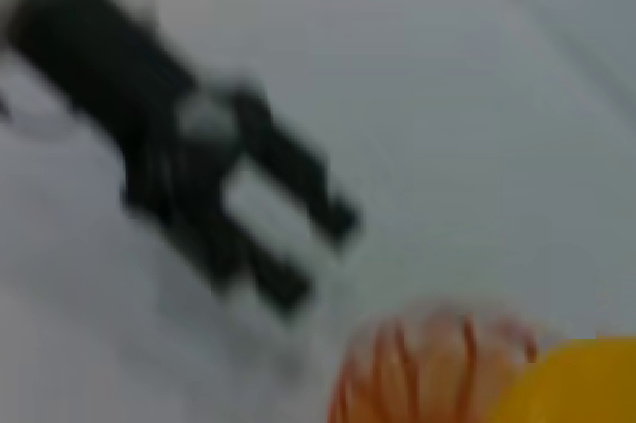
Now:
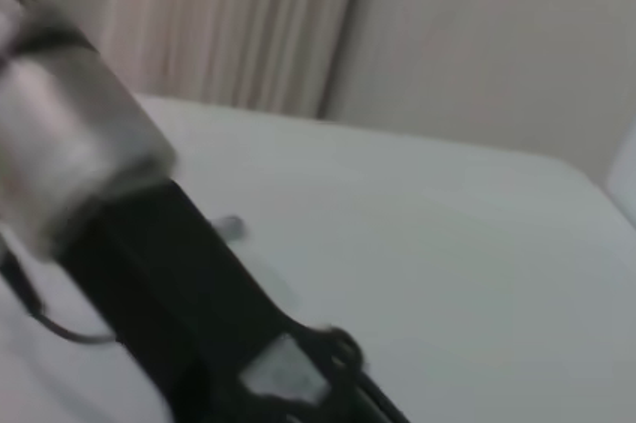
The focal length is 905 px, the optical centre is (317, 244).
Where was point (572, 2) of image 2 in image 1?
out of view
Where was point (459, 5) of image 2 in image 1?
out of view
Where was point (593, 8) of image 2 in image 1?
out of view
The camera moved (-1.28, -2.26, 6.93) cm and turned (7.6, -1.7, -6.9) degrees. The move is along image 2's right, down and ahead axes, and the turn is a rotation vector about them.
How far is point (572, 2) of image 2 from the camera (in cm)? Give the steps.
In image 1: out of view, so can't triangulate
Depth ≈ 118.7 cm
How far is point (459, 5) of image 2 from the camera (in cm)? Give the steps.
In image 1: out of view, so can't triangulate
Depth ≈ 154.2 cm
